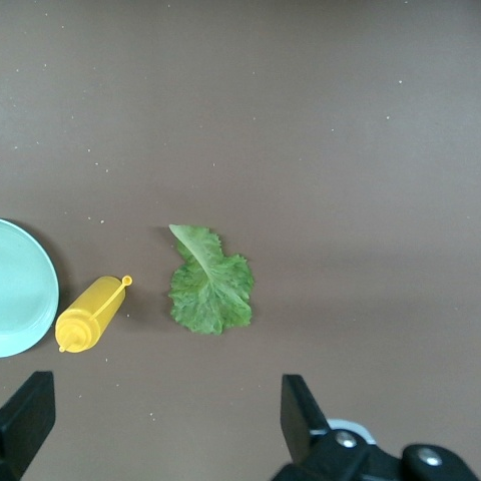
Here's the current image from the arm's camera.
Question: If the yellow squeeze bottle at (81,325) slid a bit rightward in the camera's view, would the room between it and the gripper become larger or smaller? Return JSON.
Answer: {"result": "smaller"}

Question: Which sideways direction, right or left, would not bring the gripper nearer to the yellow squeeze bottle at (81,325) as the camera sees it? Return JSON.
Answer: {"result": "right"}

